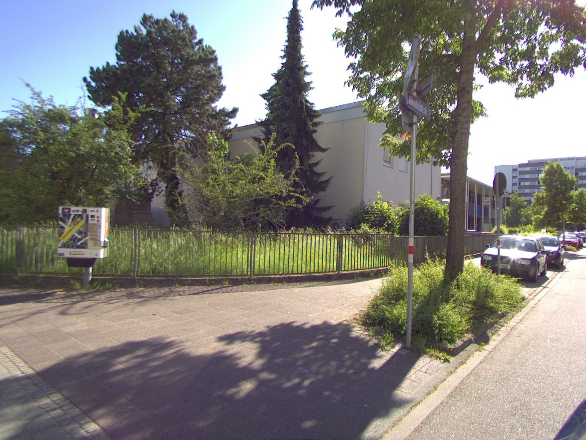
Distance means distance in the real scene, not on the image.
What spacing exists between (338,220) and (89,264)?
47.1ft

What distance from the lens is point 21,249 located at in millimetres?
8386

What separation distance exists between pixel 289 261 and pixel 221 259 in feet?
5.92

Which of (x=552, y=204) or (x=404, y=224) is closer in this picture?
(x=404, y=224)

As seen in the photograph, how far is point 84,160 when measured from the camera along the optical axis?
481 inches

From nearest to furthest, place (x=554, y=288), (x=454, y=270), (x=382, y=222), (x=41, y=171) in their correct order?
(x=454, y=270), (x=554, y=288), (x=41, y=171), (x=382, y=222)

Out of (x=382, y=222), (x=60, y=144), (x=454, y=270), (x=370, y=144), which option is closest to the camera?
(x=454, y=270)

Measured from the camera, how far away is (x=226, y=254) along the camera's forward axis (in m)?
9.53

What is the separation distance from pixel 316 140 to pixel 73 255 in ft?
43.3

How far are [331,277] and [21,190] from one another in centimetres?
1022

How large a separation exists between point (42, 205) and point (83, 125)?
344cm

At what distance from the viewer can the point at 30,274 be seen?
827cm

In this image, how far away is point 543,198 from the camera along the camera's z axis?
3392 centimetres

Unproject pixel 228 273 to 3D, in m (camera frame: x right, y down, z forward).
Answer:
(-1.59, 1.27, 9.10)

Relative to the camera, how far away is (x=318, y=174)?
61.3 feet

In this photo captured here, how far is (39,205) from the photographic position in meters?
12.6

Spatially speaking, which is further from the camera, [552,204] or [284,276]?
[552,204]

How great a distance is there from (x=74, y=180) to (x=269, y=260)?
7252 mm

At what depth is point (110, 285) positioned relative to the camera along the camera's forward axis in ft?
26.0

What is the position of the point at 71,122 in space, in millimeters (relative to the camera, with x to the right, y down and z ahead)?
(-7389, -3140, 12431)

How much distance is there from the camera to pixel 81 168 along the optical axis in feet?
39.5

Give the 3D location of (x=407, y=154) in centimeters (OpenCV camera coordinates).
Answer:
(311, -169, 965)

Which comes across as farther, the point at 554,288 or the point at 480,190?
the point at 480,190
